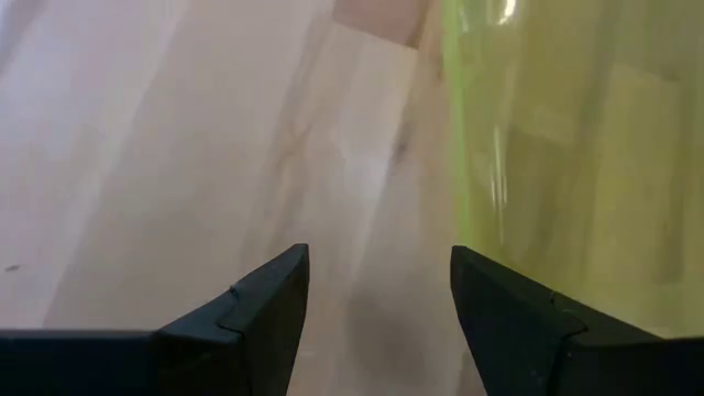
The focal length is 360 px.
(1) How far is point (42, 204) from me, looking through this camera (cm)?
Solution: 11.2 cm
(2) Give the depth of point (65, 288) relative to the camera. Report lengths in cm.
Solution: 10.9 cm
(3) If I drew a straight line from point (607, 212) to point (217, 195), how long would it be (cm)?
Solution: 15.5 cm
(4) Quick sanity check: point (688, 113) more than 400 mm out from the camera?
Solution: no
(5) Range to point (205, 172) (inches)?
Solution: 4.8 in
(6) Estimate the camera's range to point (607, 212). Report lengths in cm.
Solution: 14.7 cm
